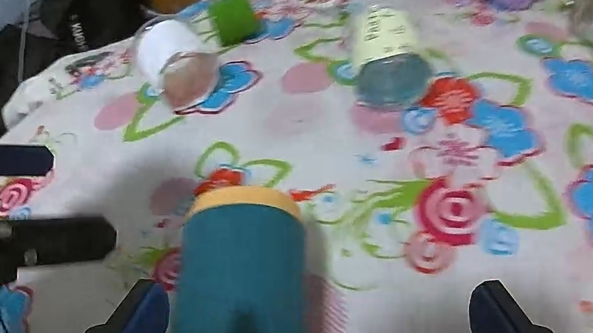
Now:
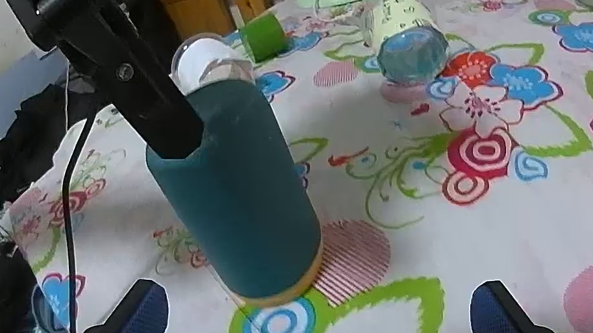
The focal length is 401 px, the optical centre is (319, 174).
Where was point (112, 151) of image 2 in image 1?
[62, 133]
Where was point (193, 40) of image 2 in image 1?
[158, 21]
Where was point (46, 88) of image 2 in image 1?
[4, 29]
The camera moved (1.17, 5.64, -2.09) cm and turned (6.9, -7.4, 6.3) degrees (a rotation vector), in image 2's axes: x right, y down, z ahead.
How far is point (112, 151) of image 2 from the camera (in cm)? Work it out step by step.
In image 1: (62, 133)
Lens distortion: too large to triangulate
Depth by eye ≈ 42.0 cm
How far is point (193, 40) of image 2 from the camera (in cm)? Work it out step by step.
In image 1: (158, 21)
Lens distortion: too large to triangulate
Depth by eye ≈ 40.5 cm
